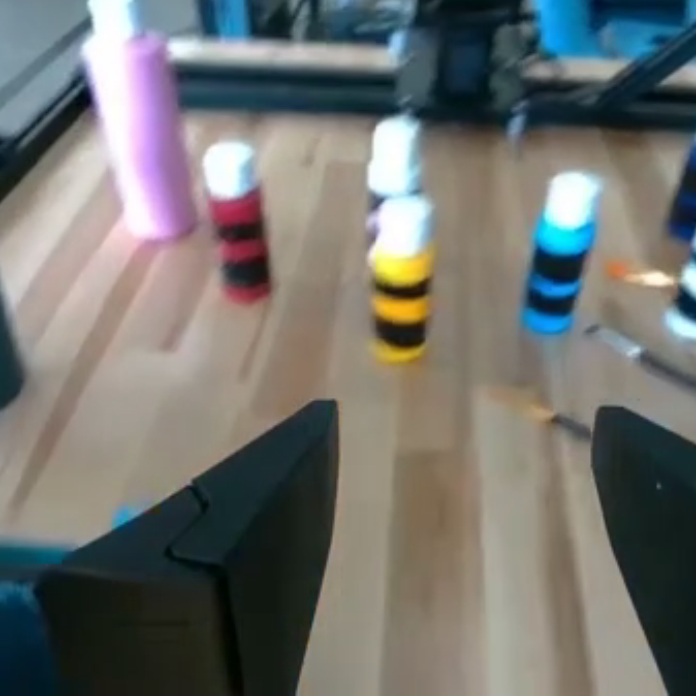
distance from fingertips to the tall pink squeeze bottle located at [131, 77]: 392mm.
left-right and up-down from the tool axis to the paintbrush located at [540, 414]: Right: 60mm, down: 117mm.
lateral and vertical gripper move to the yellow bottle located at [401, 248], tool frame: Left: 17mm, down: 25mm.
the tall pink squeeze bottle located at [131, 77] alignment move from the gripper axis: Left: 185mm, up: 62mm.
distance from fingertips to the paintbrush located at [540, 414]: 274mm.
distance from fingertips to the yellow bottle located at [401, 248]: 250mm.
